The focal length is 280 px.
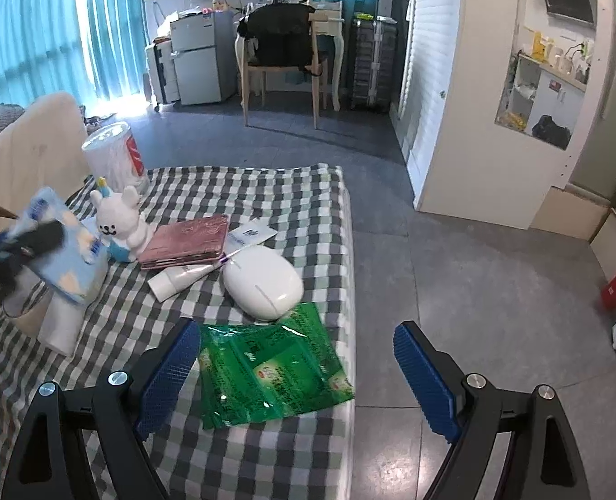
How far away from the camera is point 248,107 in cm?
187.3

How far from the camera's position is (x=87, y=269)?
0.490ft

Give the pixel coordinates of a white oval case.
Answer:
(263, 281)

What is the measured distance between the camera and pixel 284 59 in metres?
1.254

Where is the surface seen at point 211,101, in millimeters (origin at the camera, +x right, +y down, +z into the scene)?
(-791, -1233, 1990)

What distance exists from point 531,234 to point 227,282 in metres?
1.399

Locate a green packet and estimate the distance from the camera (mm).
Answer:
(270,371), 148 mm

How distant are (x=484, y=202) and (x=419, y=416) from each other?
863mm

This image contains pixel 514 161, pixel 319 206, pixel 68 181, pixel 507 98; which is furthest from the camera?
pixel 68 181

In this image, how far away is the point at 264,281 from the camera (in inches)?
7.08

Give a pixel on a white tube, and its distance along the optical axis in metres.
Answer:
[180,279], 0.192 metres

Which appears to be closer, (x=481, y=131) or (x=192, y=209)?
(x=192, y=209)

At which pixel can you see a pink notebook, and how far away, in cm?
[189, 240], 20.9 cm

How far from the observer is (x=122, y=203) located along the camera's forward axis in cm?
19.0

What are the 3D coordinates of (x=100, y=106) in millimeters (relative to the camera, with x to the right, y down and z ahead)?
(-2514, -1750, 2369)

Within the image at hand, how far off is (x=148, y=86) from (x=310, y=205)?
299.7 cm

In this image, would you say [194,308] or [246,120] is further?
[246,120]

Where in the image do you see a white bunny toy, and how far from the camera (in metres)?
(119, 222), 0.190 metres

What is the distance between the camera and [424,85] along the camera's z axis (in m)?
1.013

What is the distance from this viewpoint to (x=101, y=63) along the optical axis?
1.979m

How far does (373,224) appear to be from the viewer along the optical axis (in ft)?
3.380

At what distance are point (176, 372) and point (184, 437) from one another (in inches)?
3.32

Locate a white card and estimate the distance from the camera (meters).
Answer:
(252, 231), 0.243 meters
